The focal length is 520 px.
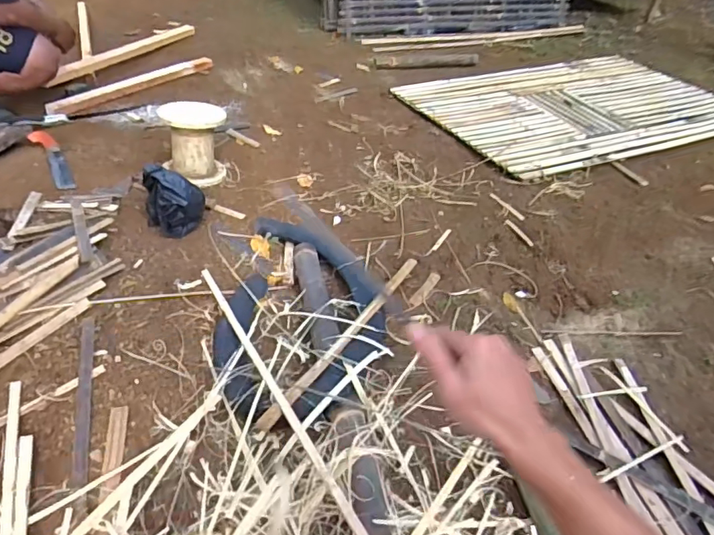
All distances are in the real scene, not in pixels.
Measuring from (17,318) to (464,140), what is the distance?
1.642 metres

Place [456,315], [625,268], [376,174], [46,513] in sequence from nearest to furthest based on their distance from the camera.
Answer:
[46,513] < [456,315] < [625,268] < [376,174]

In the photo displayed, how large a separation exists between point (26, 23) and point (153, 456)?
5.044 feet

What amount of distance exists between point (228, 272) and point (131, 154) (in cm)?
69.9

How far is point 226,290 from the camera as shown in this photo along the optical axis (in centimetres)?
117.3

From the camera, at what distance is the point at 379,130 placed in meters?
2.049

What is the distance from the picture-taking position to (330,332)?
1.121 m

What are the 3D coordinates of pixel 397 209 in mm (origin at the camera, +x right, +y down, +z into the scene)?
(123, -178, 1607)

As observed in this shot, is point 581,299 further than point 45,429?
Yes

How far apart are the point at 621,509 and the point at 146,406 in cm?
79.5

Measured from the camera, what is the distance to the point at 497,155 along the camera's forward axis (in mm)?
1939

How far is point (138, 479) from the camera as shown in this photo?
2.772ft

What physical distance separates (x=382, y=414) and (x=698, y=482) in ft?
1.907

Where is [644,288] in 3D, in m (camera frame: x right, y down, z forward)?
(0.770, 0.055, 1.434)

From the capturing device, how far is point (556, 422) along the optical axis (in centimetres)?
107.3

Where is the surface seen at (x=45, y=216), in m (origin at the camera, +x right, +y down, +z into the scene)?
(-0.730, -0.119, 1.196)

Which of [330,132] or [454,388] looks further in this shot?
[330,132]

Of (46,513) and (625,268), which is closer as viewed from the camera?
(46,513)

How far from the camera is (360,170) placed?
1.783 metres

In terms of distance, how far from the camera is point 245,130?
1953mm

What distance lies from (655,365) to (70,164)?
1.641 m

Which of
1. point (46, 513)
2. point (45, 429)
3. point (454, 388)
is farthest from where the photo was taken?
point (45, 429)

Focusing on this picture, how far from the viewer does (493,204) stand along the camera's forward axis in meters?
1.689
